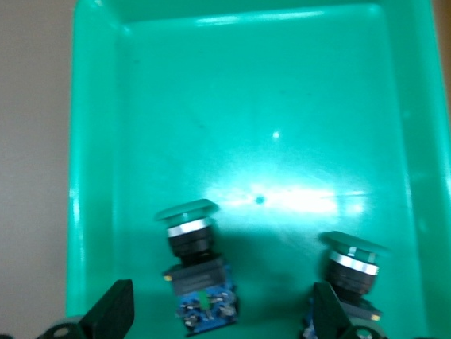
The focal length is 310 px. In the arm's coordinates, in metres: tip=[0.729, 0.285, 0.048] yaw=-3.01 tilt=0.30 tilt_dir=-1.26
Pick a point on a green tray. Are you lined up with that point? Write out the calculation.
Green tray: pixel (252, 97)
Going straight down, the gripper lands at: (230, 283)
Offset right in the picture: about 0.015 m
Offset up in the picture: about 0.129 m
Picture right, in the arm's axes = (cos(yaw), sin(yaw)) = (cos(-3.01), sin(-3.01)) = (-0.991, -0.131)
Picture up, in the arm's axes = (-sin(yaw), cos(yaw)) = (0.131, -0.991)
Move = offset right * picture right + offset up * picture up = 0.015 * (-0.991, -0.131) + 0.129 * (0.131, -0.991) = (0.002, -0.130) m
Goal = tip + move = (0.729, 0.285) + (0.002, -0.130) = (0.731, 0.155) m
Distance to move = sqrt(0.002^2 + (-0.130)^2) = 0.130 m
Lined up (within 0.02 m)? 0.130 >= 0.02, so no
